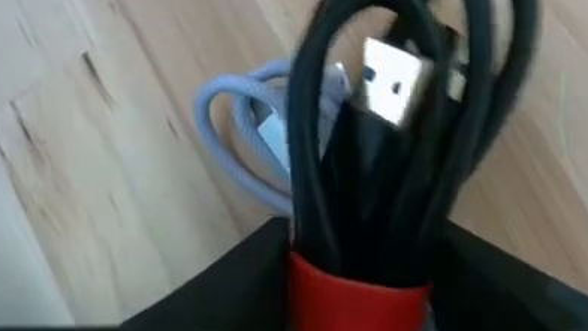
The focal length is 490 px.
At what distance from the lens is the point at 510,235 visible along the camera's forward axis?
4.62 inches

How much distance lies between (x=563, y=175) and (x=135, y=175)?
113mm

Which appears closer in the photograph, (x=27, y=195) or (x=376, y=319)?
(x=376, y=319)

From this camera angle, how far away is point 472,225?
0.392ft

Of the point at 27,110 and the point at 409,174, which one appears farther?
the point at 27,110

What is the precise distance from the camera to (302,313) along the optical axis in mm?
94

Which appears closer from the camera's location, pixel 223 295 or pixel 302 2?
pixel 223 295

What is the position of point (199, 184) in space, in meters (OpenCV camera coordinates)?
(-0.026, 0.005, 0.135)

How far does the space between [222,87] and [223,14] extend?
0.026 meters

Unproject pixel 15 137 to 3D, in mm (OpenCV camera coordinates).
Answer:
(-83, -9, 148)

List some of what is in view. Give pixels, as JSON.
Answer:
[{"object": "coiled black cable", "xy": [412, 137]}, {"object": "white cable", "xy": [252, 137]}]

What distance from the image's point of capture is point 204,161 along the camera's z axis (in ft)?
0.442

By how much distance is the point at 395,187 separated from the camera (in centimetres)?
9.5

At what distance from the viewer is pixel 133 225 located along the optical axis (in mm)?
139

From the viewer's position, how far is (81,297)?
142 millimetres

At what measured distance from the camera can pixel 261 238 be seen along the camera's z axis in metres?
0.092

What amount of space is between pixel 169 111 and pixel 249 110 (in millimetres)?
27

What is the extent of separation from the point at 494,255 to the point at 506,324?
16 mm
